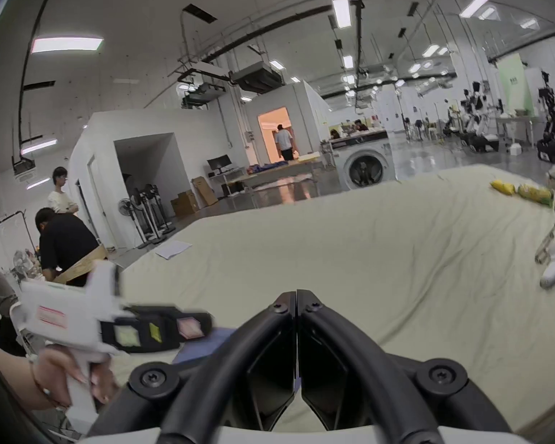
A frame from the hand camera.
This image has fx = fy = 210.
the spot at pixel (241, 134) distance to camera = 6.35 metres
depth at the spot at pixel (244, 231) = 0.96 metres
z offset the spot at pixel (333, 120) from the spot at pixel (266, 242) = 6.44 metres
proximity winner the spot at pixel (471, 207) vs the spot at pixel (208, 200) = the spot at pixel (471, 207)
